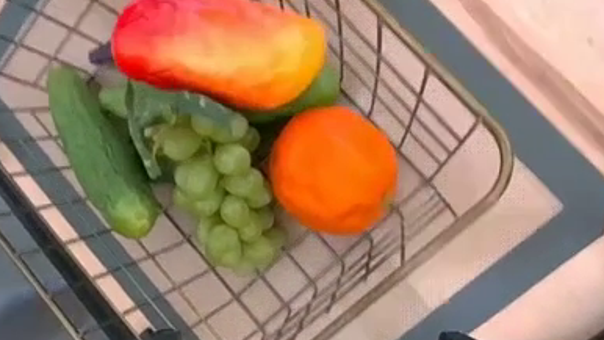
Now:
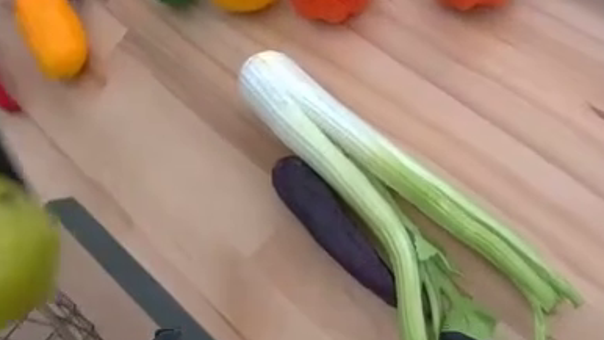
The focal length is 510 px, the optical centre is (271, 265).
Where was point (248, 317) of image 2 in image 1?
out of view
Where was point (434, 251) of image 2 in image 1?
out of view
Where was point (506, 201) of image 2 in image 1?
out of view
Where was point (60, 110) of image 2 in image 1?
out of view
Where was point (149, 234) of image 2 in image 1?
out of view
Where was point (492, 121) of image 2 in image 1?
out of view
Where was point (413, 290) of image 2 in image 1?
out of view
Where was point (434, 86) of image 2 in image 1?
out of view
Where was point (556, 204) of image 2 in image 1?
out of view
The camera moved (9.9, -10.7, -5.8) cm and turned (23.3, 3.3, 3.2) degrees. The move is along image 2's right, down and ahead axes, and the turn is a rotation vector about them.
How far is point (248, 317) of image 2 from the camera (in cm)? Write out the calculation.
Same point in image 1: out of view, so can't triangulate
Depth by eye ≈ 41.2 cm
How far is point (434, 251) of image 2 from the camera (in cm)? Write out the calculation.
Same point in image 1: out of view, so can't triangulate
Depth by eye ≈ 35.5 cm
